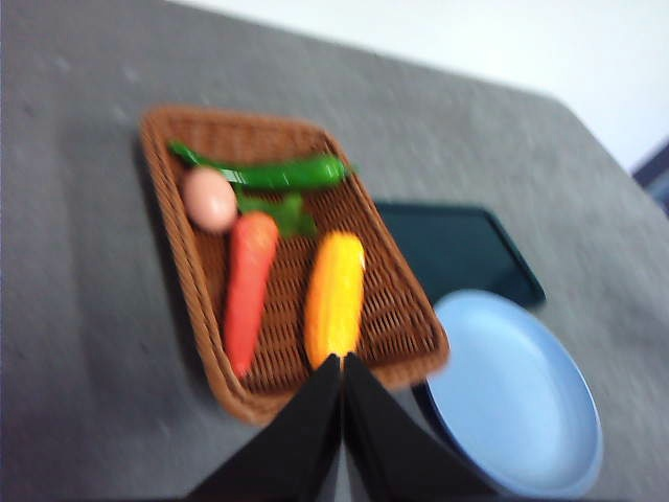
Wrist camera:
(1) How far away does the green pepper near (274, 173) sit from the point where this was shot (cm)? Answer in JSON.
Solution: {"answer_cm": 45.5}
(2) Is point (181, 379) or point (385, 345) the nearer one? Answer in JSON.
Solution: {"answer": "point (181, 379)"}
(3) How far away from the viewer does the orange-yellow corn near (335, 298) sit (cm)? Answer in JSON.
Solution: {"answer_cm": 37.8}
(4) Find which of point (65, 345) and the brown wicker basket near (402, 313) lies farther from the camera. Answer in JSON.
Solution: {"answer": "brown wicker basket near (402, 313)"}
